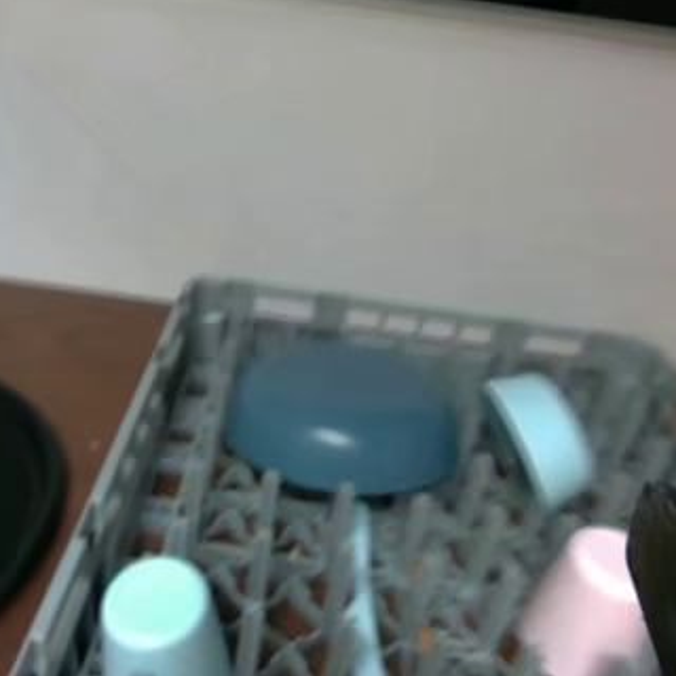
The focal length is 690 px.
how far should the hand go to the side and up or down to be in front of the pink cup
Answer in a sentence. -> The offset is 0.183 m right and 0.289 m down.
How far in the gripper's pointing direction does the pink cup lie beyond the fingertips? Tell me briefly. -> 0.227 m from the fingertips.
